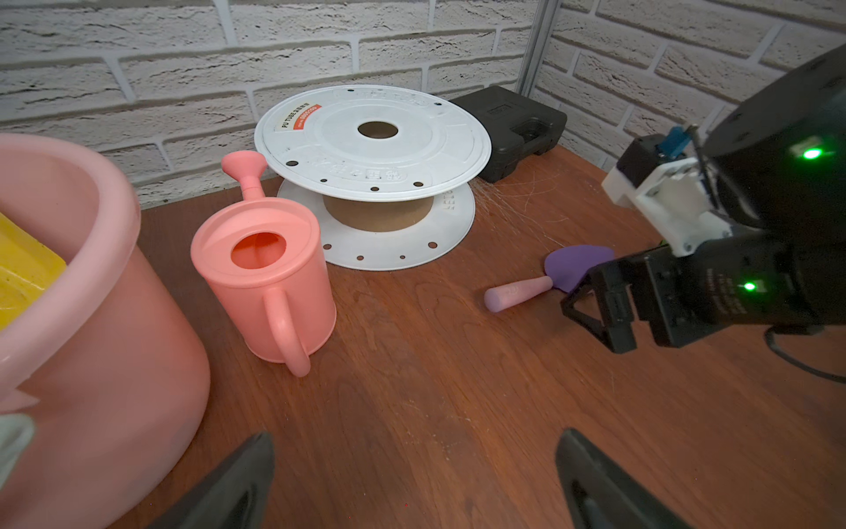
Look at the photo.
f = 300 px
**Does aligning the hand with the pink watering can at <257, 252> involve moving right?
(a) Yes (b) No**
(b)

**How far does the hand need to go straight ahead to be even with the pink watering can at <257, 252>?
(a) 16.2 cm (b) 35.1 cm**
(a)

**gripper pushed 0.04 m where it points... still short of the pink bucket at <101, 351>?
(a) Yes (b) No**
(a)

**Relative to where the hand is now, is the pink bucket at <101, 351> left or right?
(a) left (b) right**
(a)

